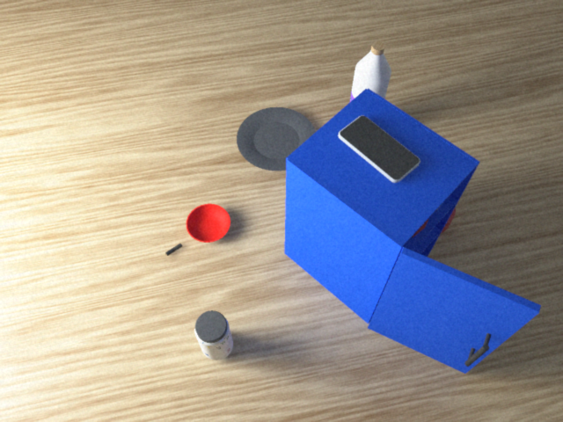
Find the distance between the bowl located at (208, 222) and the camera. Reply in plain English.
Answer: Roughly 4.6 feet from the viewpoint.
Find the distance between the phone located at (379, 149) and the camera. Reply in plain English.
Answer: Roughly 3.3 feet from the viewpoint.
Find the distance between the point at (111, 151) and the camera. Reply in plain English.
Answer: Roughly 4.9 feet from the viewpoint.
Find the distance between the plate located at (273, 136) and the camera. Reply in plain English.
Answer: Roughly 5.0 feet from the viewpoint.
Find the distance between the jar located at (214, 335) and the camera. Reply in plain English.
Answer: Roughly 3.6 feet from the viewpoint.
